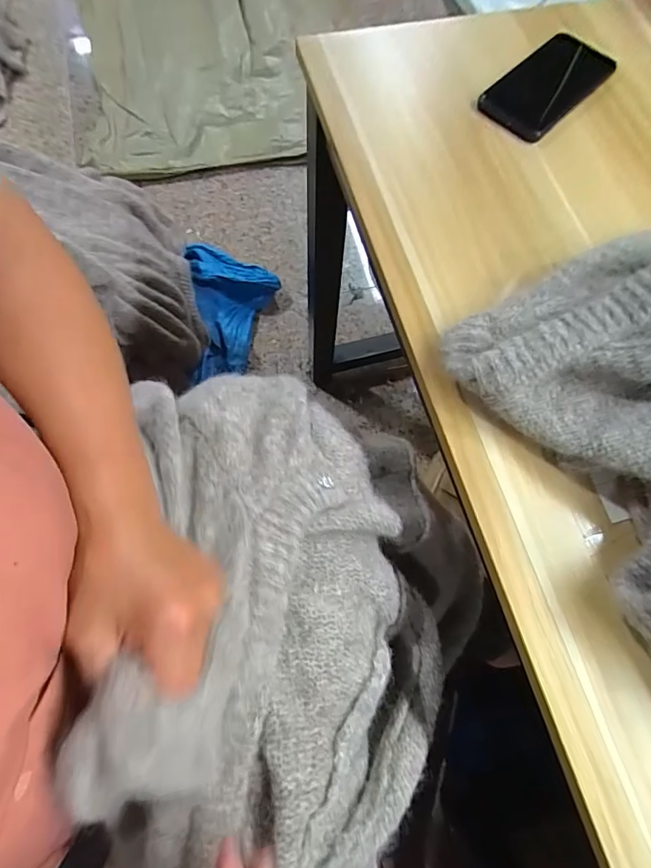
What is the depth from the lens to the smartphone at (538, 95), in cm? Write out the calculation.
Edge pixels: (499, 126), (589, 46)
True size parallel to the image plane ~ 12.8 cm
Size in the image = sqrt((589 - 499)**2 + (126 - 46)**2) = 120 px
Focal length ~ 460 px
Depth = focal length * true size / size in the image = 460 * 12.8 / 120 = 49.1 cm
